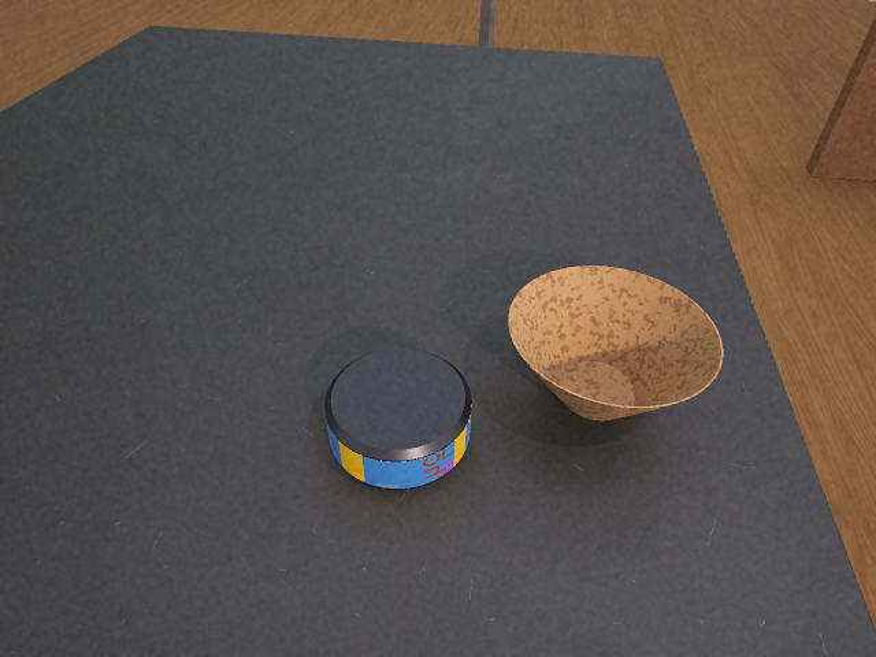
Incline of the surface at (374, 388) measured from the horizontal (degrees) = 0
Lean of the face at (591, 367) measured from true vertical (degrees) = 88
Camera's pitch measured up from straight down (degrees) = 48
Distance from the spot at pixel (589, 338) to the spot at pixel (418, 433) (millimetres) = 150
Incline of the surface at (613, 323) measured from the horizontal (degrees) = 56
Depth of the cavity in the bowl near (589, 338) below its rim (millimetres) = 53
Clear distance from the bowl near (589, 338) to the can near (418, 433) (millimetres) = 36
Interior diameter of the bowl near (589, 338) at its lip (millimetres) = 122
